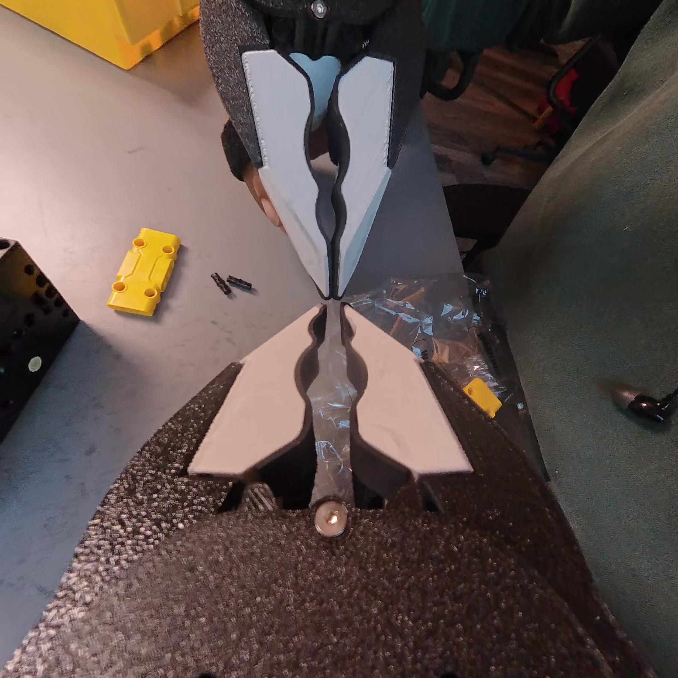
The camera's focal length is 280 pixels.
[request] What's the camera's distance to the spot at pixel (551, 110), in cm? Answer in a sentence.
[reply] Its depth is about 180.9 cm.
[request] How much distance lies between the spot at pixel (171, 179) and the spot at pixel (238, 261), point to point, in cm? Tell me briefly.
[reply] roughly 8.1 cm
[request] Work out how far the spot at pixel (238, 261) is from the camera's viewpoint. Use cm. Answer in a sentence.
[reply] It's roughly 20.1 cm from the lens.
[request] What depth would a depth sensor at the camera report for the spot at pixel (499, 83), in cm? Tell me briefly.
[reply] 198.0 cm.
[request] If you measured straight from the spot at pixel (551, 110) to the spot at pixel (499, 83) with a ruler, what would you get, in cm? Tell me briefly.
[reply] Roughly 43.8 cm in a straight line.
